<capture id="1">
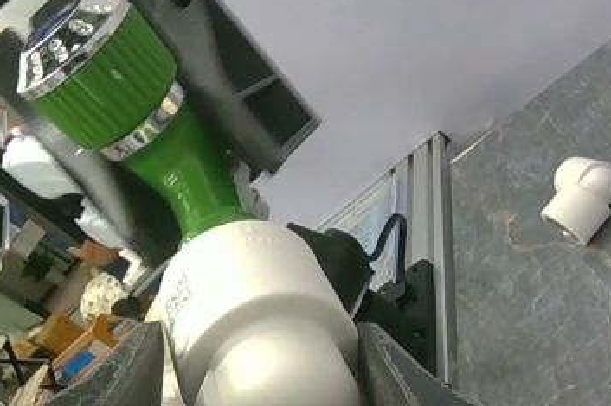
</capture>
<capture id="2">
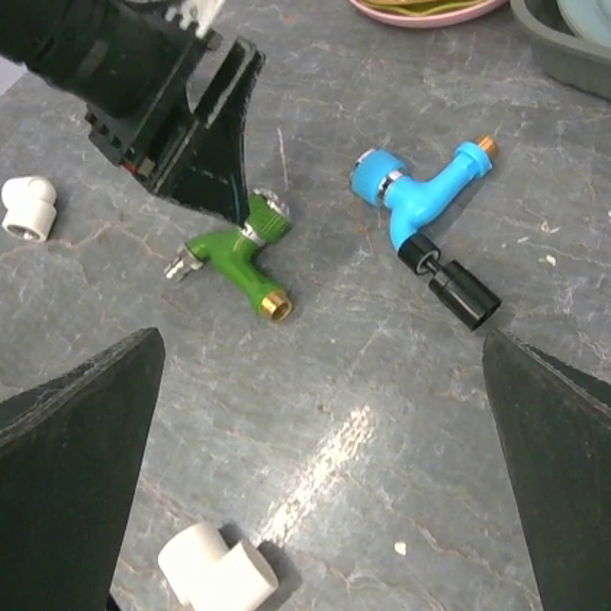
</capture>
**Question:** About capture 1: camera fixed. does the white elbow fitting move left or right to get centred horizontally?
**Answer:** left

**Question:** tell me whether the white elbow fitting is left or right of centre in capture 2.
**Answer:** left

